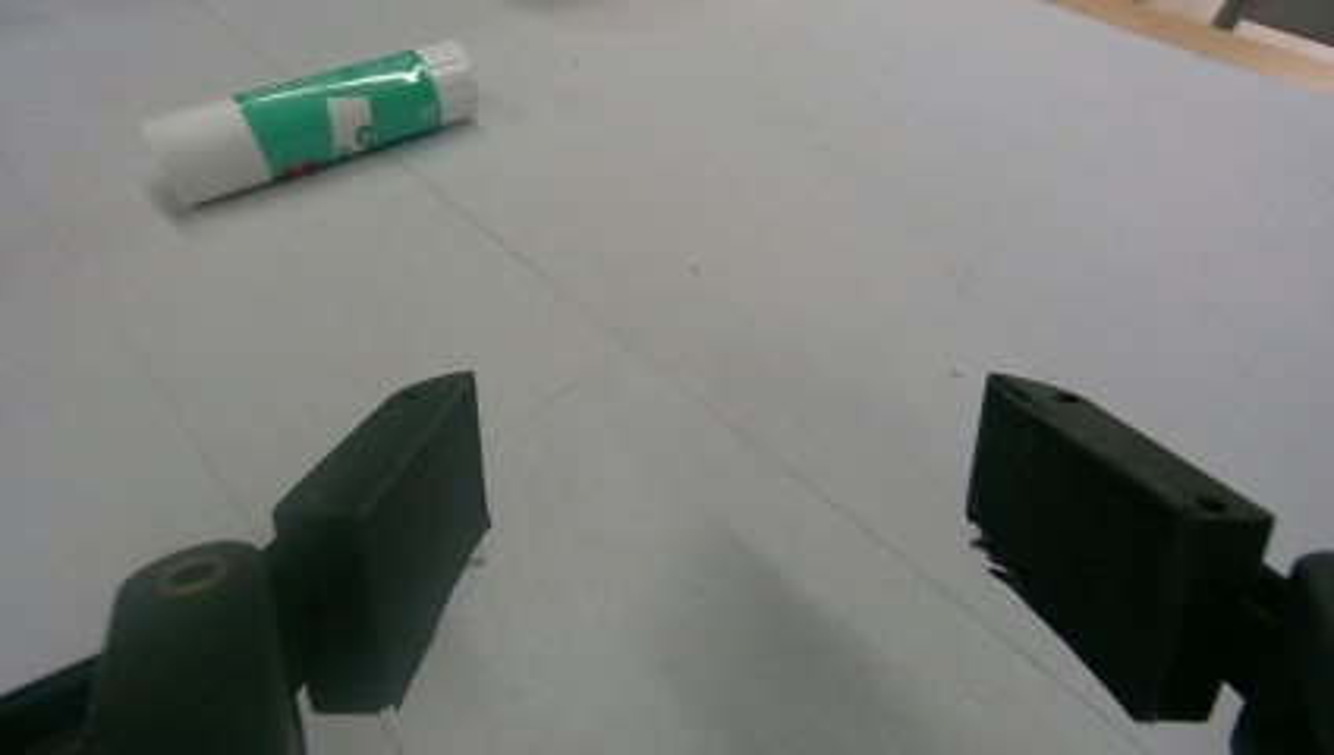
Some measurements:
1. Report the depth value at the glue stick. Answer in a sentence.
It's about 0.204 meters away.
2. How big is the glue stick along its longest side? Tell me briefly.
About 0.095 meters, I think.
